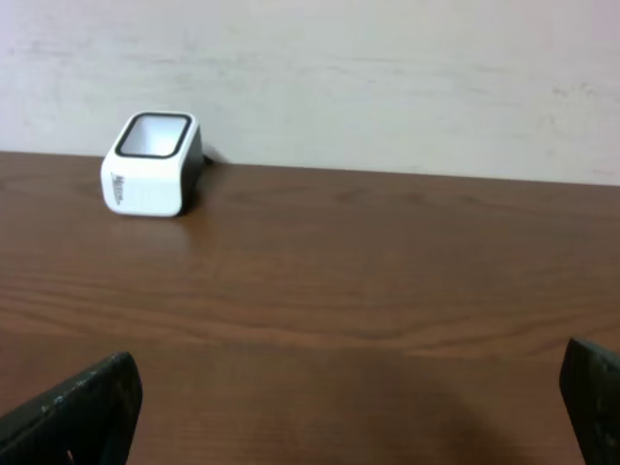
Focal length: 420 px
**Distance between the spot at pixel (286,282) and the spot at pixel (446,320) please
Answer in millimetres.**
145

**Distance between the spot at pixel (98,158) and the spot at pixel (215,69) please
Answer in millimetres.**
222

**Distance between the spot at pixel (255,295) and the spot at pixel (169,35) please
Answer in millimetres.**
351

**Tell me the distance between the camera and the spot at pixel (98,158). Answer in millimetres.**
617

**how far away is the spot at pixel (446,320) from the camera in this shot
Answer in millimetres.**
345

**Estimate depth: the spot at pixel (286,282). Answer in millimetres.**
387

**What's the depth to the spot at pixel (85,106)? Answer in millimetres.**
579

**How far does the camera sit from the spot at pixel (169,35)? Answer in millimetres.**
520

